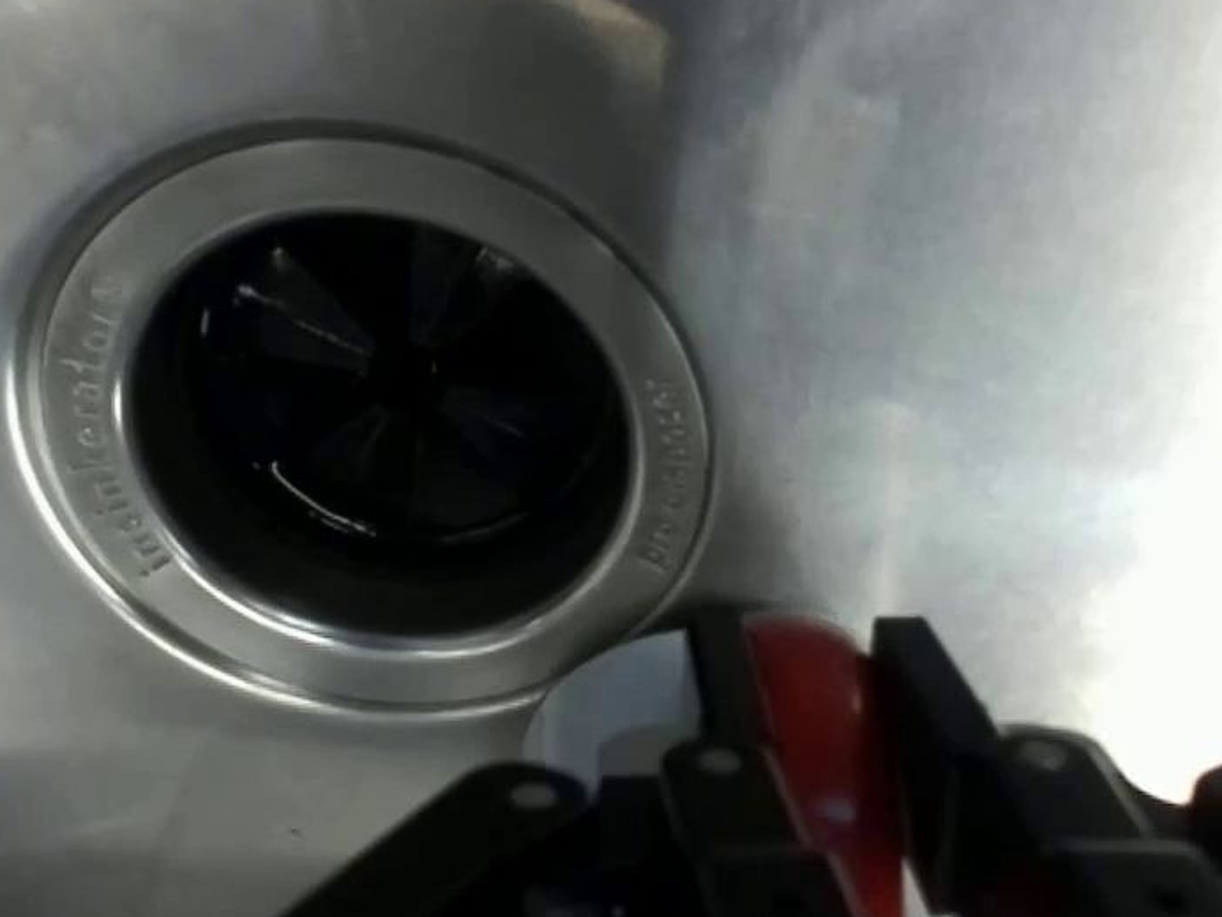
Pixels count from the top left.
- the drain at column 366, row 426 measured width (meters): 0.115
